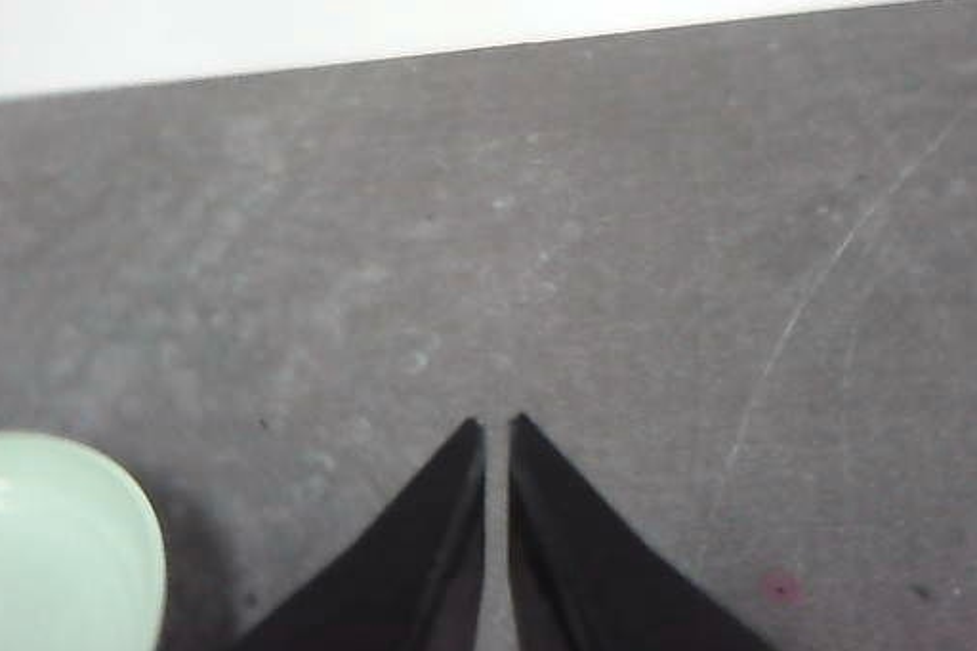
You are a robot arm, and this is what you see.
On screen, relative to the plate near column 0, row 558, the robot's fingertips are higher.
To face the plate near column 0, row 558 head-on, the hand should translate 16.8 centimetres to the left and 13.6 centimetres down.
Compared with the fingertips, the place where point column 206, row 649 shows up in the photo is lower.
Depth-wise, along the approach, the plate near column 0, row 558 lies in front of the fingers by 13.2 centimetres.
